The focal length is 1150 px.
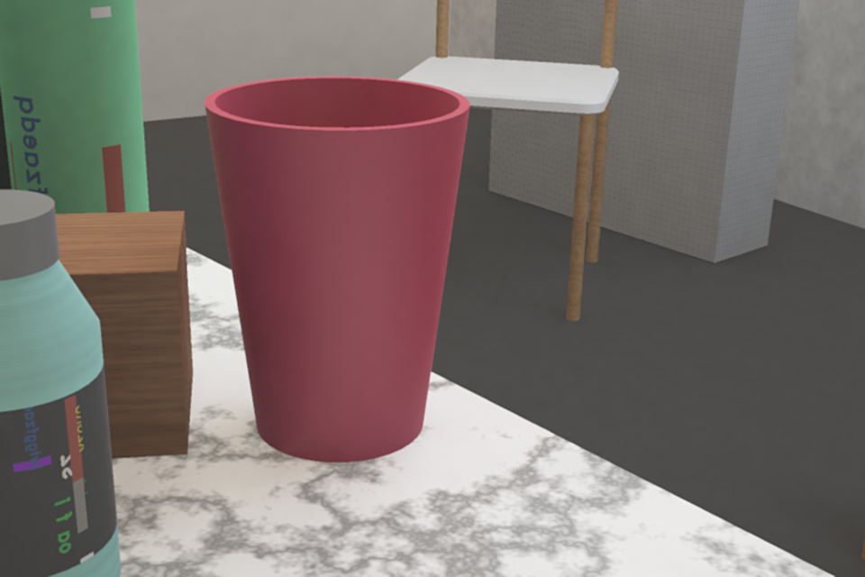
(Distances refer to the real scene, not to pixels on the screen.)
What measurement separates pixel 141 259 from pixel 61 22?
0.122 m

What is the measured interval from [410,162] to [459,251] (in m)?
2.470

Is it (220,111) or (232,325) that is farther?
(232,325)

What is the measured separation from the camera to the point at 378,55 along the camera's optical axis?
444.0 centimetres

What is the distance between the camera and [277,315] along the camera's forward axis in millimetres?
346

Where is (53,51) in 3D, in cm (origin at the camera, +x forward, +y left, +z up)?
(42.7, 14.0, 8.8)

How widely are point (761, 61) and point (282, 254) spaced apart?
2487 mm

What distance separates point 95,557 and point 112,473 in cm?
2.1

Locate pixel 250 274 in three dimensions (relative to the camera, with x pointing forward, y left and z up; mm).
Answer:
(346, 55, 4)

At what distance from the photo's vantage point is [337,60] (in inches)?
171.39

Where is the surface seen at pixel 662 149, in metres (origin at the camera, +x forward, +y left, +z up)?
(2.786, -0.557, 0.337)

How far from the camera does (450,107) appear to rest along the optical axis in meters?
0.365

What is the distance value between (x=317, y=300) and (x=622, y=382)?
182.6cm

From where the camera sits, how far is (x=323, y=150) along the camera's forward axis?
0.317 metres

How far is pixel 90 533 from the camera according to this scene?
28.6cm

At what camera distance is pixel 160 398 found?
1.177ft

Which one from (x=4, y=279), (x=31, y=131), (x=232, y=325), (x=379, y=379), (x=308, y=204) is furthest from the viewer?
(x=232, y=325)

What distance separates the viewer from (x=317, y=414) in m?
0.357

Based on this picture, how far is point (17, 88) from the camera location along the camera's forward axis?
43.6cm

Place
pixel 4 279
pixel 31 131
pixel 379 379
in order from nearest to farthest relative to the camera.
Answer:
pixel 4 279, pixel 379 379, pixel 31 131

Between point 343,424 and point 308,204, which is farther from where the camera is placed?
point 343,424

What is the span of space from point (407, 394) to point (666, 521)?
8.8 centimetres
